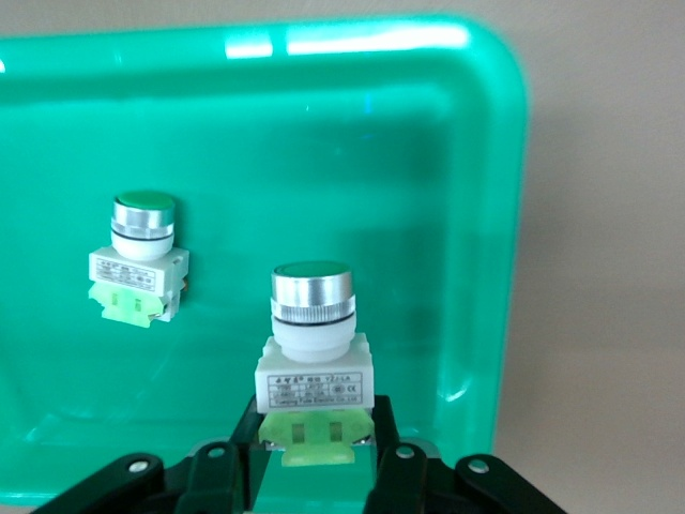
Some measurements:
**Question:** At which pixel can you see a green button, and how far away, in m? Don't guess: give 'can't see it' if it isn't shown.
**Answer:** (311, 343), 0.136 metres

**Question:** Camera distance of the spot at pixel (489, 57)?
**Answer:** 0.152 metres

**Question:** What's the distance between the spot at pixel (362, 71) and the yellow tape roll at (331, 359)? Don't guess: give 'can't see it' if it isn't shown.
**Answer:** can't see it

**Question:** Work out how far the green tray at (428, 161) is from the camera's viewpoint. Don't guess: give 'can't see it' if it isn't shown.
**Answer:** 0.195 metres

